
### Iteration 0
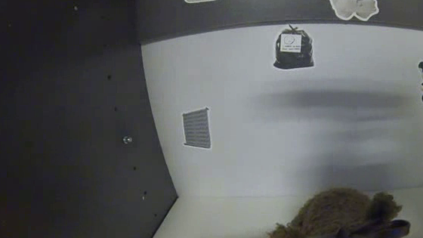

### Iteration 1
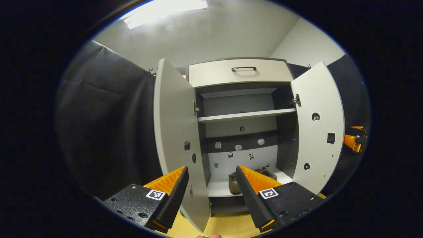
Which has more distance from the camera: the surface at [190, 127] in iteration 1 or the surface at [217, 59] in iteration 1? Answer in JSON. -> {"estimate": "surface at [217, 59] in iteration 1"}
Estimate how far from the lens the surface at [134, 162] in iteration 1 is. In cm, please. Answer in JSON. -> {"estimate_cm": 42.6}
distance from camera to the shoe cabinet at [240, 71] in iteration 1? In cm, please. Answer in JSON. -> {"estimate_cm": 39.3}
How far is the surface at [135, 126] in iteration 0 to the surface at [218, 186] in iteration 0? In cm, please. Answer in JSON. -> {"estimate_cm": 11.6}
